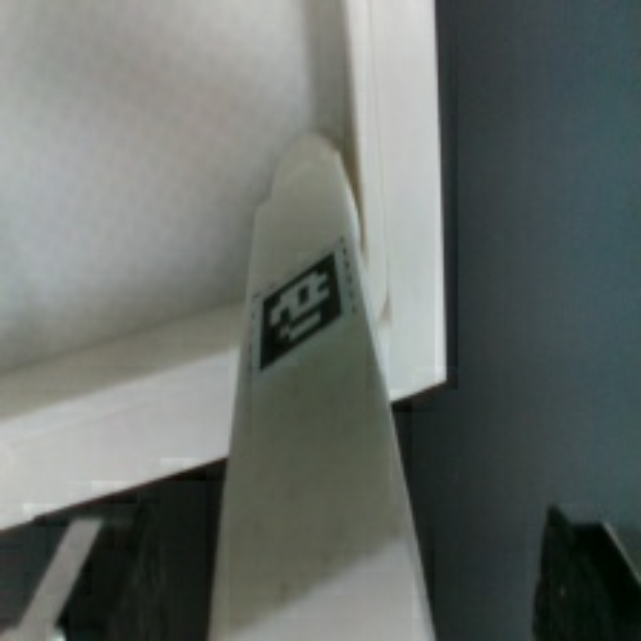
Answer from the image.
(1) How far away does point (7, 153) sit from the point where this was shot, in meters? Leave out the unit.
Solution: 0.174
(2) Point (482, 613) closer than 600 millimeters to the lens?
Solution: yes
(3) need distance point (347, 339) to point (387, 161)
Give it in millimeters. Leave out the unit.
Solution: 73
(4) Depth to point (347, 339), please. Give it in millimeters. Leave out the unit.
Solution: 96
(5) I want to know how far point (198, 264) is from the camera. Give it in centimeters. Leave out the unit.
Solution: 19.1
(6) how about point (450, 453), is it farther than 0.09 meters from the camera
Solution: yes
